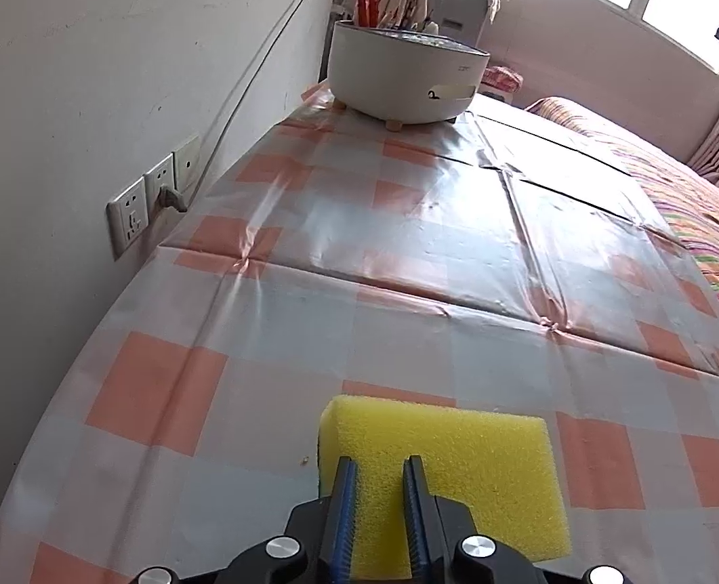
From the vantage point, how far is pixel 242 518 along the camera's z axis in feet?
0.44

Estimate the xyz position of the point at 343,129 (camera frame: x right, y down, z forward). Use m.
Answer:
(-0.019, -0.188, 0.452)

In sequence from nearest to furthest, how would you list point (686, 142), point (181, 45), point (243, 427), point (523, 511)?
1. point (523, 511)
2. point (243, 427)
3. point (181, 45)
4. point (686, 142)

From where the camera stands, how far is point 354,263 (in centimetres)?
26.4

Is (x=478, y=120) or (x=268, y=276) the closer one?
(x=268, y=276)

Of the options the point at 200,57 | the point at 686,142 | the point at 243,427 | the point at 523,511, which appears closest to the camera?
the point at 523,511

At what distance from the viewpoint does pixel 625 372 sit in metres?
0.24

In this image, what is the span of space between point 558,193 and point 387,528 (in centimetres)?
45.2

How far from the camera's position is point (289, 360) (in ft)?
0.65

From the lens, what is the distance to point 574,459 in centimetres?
17.9

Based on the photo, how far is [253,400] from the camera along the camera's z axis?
6.97 inches

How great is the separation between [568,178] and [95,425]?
0.57 metres

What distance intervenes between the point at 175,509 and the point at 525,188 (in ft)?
1.43

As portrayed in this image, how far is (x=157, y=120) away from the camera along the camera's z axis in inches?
20.70

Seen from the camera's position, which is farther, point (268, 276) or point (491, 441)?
point (268, 276)

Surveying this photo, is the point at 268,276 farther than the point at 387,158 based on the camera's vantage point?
No

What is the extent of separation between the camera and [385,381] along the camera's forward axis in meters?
0.20

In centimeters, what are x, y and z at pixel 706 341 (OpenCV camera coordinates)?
(33.0, 3.1, 29.4)

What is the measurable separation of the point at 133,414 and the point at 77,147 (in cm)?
38.1

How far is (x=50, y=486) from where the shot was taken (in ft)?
0.41

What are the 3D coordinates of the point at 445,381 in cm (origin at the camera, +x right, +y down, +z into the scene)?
(4.4, 4.5, 20.4)

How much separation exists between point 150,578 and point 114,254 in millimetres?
557

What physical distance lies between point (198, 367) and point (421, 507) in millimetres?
136
